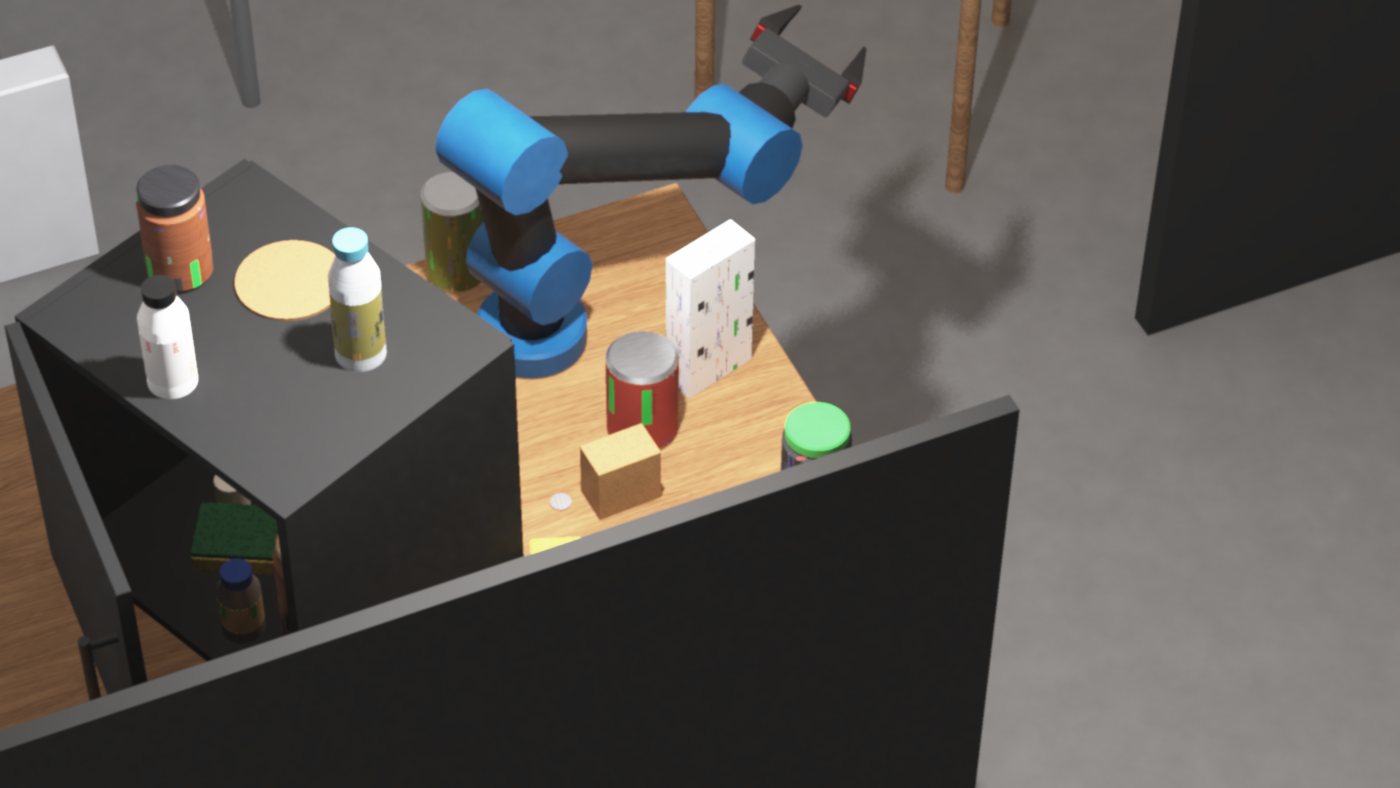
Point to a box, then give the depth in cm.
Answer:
(711,306), 343.0 cm

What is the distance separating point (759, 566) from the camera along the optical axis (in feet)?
9.899

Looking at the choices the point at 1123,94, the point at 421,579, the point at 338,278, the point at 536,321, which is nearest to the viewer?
the point at 338,278

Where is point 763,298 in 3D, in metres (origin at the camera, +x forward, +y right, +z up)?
(4.804, 0.090, 0.136)

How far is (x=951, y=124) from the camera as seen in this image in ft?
15.961

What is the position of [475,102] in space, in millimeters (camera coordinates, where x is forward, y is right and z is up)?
(3314, -220, 286)

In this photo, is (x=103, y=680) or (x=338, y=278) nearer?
(x=338, y=278)

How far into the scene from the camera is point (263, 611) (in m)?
3.261

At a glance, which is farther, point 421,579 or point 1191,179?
point 1191,179

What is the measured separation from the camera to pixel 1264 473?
4.588m

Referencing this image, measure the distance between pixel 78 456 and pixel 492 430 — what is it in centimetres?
43.3

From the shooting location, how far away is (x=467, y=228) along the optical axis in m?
3.537

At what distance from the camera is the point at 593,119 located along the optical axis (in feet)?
11.036

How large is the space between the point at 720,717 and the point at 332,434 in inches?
18.04

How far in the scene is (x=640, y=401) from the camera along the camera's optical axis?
3392mm

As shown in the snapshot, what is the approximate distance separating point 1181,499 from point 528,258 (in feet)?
4.701

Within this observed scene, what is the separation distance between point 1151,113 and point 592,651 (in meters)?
2.308

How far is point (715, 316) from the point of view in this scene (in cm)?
344.6
